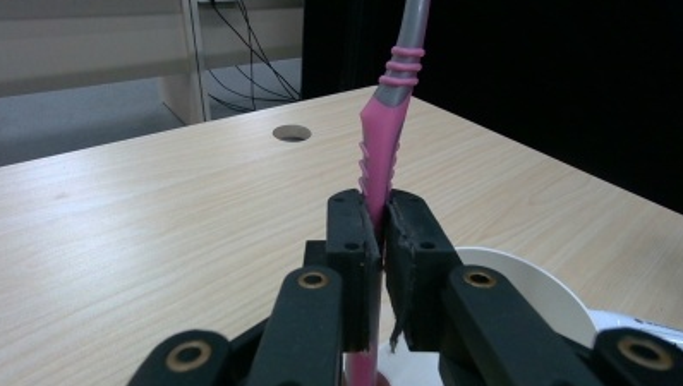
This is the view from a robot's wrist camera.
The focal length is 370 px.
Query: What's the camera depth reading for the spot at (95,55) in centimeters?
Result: 129.2 cm.
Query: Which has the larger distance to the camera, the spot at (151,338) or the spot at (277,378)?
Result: The spot at (151,338).
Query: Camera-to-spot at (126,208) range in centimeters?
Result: 32.9 cm.
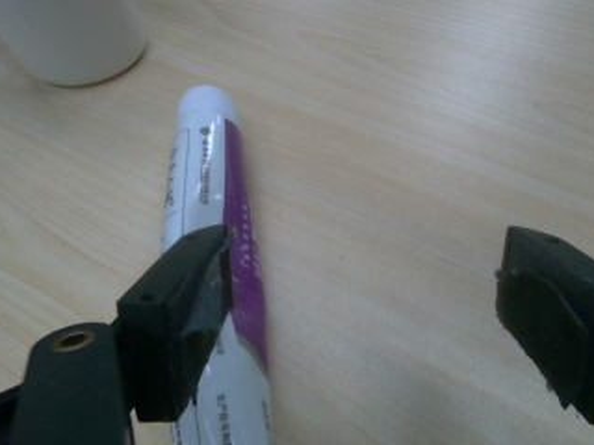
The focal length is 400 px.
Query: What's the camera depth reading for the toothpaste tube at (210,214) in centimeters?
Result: 14.3 cm.
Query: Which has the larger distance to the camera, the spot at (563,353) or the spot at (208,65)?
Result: The spot at (208,65).
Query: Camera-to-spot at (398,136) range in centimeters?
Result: 19.2 cm.
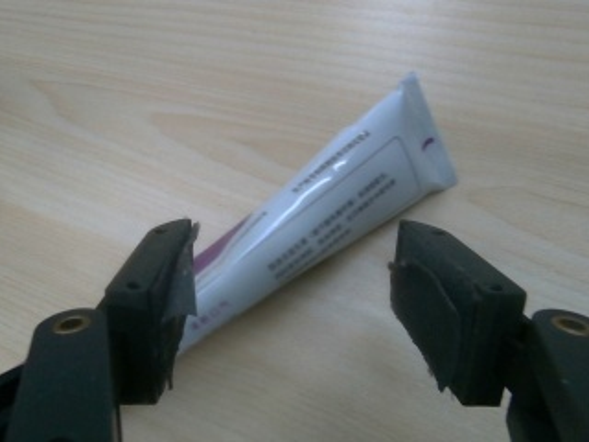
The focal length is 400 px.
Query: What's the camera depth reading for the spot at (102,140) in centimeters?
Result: 18.9 cm.
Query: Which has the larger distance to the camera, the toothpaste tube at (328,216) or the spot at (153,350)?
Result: The toothpaste tube at (328,216).
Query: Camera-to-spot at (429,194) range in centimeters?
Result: 16.1 cm.
